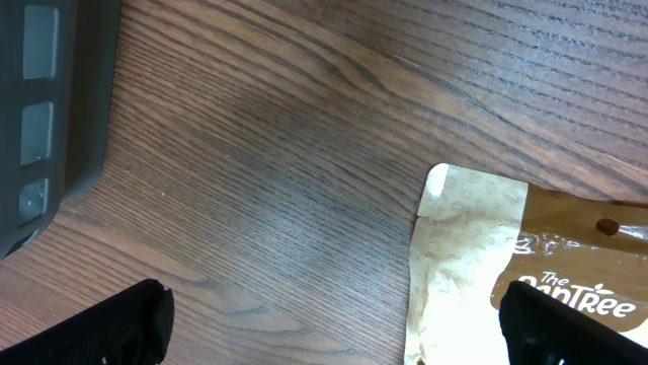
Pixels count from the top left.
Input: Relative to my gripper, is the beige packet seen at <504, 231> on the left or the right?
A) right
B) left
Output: A
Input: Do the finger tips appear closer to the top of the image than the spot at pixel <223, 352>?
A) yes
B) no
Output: A
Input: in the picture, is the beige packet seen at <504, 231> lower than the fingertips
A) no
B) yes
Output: A
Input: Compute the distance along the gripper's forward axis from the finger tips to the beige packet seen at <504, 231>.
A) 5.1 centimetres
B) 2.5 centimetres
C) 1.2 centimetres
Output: A
